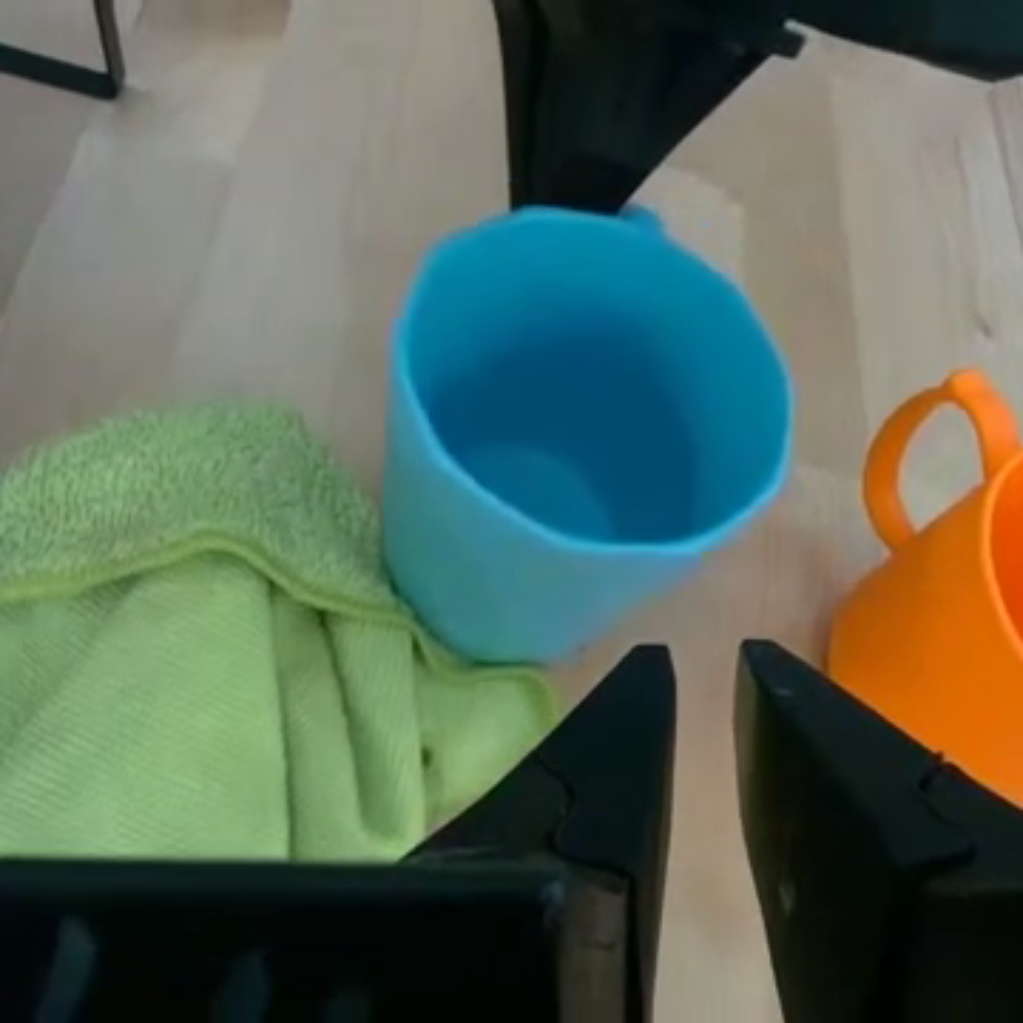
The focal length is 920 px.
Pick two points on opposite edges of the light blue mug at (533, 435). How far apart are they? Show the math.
Actual span ≈ 8.2 cm
Endpoints: (391, 427), (788, 450)
Span in the image = √((788 − 391)² + (450 − 427)²) = 398 px
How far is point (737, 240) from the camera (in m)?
0.369
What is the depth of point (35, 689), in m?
0.210
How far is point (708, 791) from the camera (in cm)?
26.2
